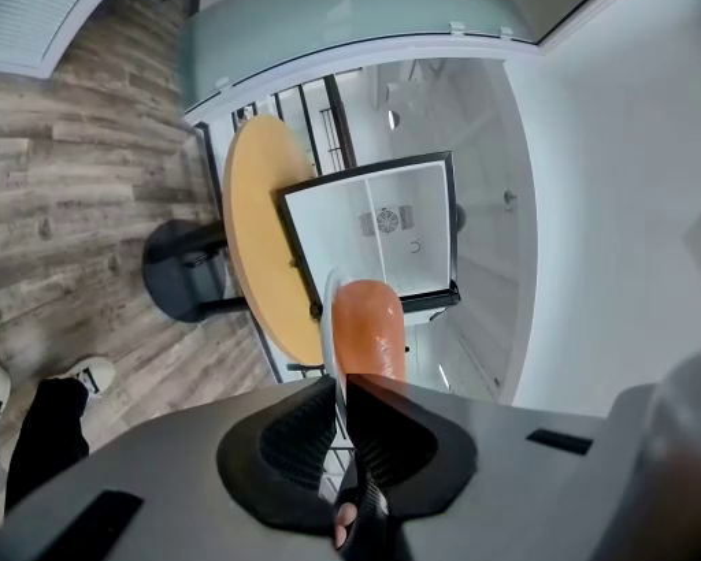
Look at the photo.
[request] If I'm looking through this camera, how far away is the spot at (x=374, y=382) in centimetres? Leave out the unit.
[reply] 9.7
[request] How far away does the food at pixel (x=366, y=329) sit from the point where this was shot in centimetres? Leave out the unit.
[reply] 12.0
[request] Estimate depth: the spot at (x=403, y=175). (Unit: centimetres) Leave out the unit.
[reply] 64.8
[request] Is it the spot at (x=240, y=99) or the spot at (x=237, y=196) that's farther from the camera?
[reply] spot at (x=240, y=99)
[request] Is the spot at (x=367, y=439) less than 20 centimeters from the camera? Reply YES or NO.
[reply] YES.
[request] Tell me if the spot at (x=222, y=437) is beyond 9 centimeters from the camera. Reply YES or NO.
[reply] NO.
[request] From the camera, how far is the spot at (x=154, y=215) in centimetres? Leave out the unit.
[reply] 71.4
